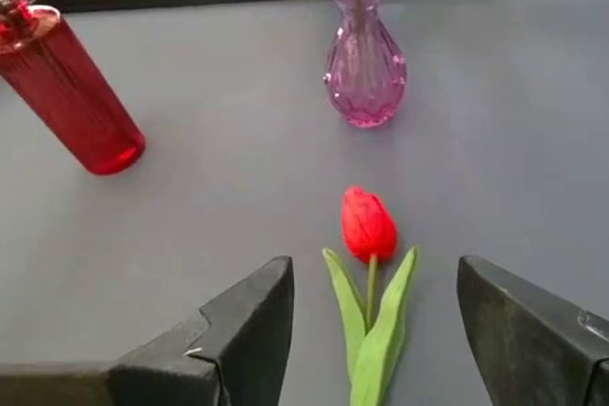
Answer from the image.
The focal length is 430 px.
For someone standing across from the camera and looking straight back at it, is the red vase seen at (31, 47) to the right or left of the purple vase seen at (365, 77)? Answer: right
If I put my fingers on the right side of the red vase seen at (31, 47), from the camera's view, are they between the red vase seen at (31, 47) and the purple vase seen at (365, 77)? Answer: yes
